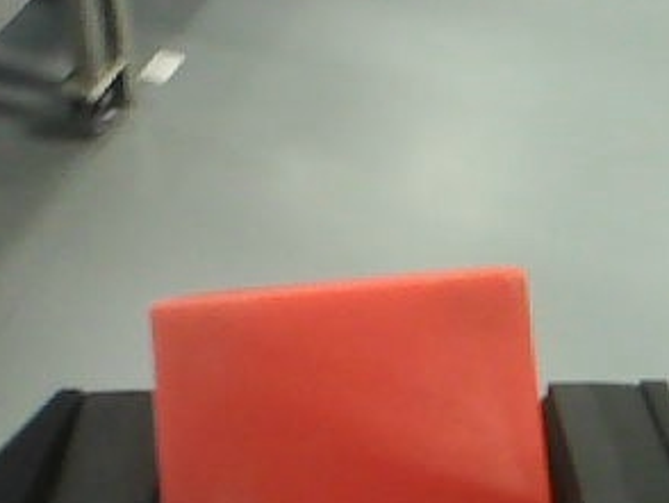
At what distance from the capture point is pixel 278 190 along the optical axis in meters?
1.625

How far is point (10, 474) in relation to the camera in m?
0.104

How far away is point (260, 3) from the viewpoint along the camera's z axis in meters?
1.931

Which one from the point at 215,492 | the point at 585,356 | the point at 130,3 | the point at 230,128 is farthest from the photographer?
the point at 130,3

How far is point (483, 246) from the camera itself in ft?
5.116

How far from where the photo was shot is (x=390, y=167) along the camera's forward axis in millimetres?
1662

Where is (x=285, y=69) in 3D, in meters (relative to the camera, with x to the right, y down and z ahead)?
(-0.079, -0.296, 1.809)

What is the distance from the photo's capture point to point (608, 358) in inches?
56.71

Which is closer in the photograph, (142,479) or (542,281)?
(142,479)

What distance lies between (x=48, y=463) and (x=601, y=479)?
1.98 inches

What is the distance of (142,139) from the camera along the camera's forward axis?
66.54 inches

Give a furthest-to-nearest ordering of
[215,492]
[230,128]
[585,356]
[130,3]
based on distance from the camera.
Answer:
1. [130,3]
2. [230,128]
3. [585,356]
4. [215,492]

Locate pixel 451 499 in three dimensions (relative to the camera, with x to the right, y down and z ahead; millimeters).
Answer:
(11, 23, 107)

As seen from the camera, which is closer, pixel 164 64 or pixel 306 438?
pixel 306 438

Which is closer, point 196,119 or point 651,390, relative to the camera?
point 651,390

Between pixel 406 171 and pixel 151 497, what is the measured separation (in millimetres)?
1566

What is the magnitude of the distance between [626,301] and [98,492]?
1.459 m

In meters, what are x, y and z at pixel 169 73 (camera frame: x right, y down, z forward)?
(-0.264, -0.285, 1.793)

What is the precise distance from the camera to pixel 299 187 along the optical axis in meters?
1.630

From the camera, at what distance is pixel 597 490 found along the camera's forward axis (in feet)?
0.330

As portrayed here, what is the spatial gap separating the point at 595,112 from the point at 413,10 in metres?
0.379

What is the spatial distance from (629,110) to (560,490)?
173.5 centimetres
